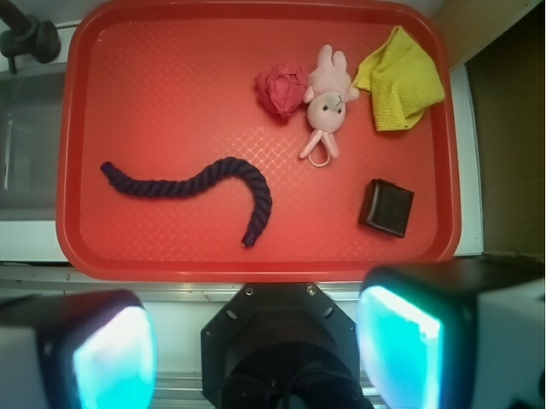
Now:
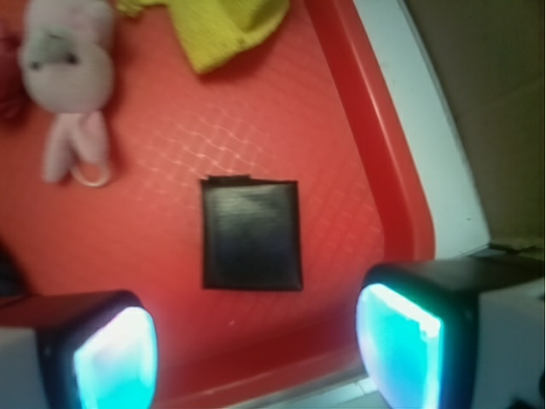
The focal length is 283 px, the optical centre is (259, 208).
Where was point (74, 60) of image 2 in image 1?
[339, 112]
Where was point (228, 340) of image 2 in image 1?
[354, 255]
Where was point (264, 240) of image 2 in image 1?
[395, 211]
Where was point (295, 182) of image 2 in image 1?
[413, 192]
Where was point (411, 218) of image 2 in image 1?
[452, 225]
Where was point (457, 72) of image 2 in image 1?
[490, 166]
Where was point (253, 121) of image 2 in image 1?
[394, 160]
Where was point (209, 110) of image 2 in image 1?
[376, 148]
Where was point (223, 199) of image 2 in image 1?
[383, 190]
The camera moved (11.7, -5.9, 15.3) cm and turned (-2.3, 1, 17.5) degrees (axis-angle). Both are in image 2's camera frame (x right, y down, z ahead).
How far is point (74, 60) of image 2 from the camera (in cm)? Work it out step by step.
Match in image 1: (339, 112)
Lens distortion: too large to triangulate
Depth by eye ≈ 11.0 cm
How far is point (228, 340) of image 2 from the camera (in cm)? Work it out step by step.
Match in image 1: (354, 255)
Lens distortion: small
Without the rotation = (354, 255) rotated by (2.3, -1, -17.5) degrees = (356, 214)
Shift in x = 356 − 228 = 128 px
Pixels from centre = 356 − 259 = 97 px
Depth = (focal length × move right − pixels from centre × move ahead) ÷ shift = (283 × 11.7 − 97 × 15.3) ÷ 128 = (3311.1 − 1484.1) ÷ 128 = 1827 ÷ 128 = 14.3 cm
